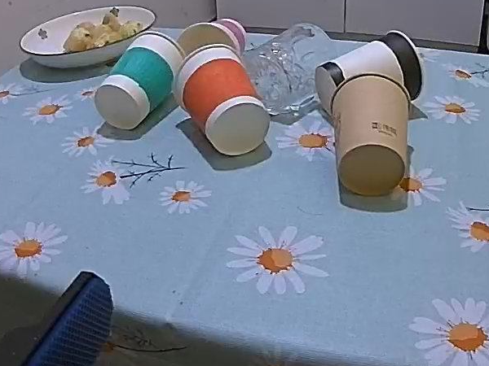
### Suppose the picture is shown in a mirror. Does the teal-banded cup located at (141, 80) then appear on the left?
No

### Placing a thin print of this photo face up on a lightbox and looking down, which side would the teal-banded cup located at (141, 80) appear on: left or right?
Left

